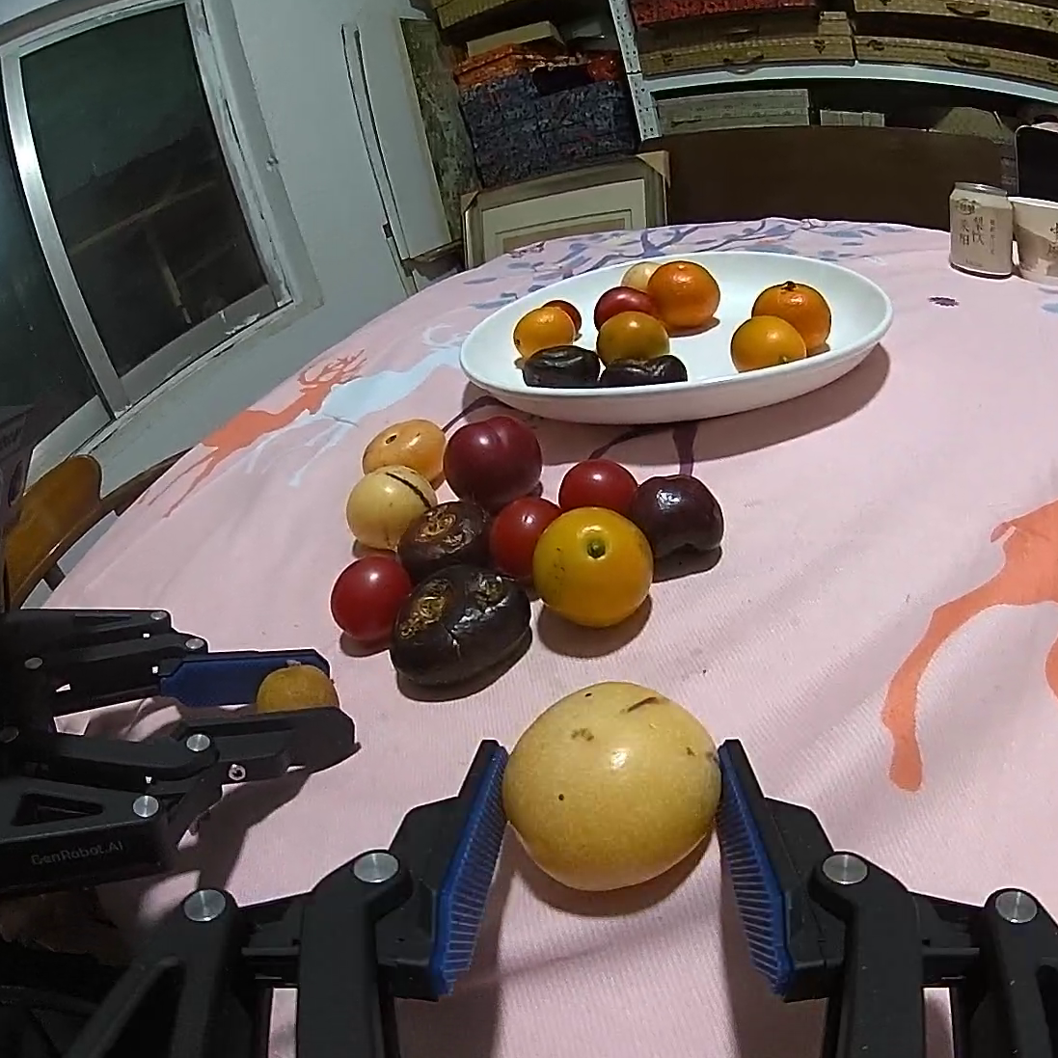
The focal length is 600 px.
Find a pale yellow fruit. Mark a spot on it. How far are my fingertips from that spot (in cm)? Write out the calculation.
Where the fingertips would meet: at (619, 769), depth ≈ 12.9 cm
Pale yellow fruit: at (611, 782), depth ≈ 9.7 cm
Ahead = object depth − fingertip depth = 9.7 − 12.9 = -3.2 cm
Right of the fingertips ≈ -0.2 cm
Down from the fingertips ≈ -0.7 cm
Total distance = √(ahead² + right² + down²) = √((-3.2)² + (-0.2)² + (-0.7)²) = 3.3 cm
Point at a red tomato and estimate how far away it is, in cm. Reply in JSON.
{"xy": [521, 521], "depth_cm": 19.9}
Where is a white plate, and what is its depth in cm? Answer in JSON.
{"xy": [714, 391], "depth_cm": 23.2}
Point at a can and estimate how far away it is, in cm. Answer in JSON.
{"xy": [982, 212], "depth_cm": 37.6}
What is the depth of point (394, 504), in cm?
22.8
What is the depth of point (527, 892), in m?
0.124
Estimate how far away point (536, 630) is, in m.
0.193
